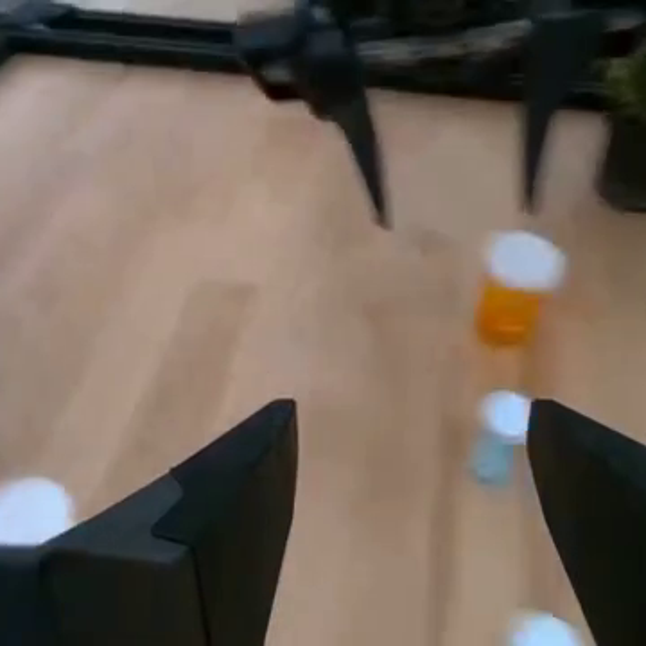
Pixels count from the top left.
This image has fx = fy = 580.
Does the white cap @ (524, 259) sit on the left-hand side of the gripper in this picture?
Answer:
no
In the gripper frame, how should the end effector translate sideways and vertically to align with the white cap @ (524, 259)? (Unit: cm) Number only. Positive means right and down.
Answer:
[9.1, 2.5]
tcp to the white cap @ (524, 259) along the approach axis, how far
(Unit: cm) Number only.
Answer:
24.7
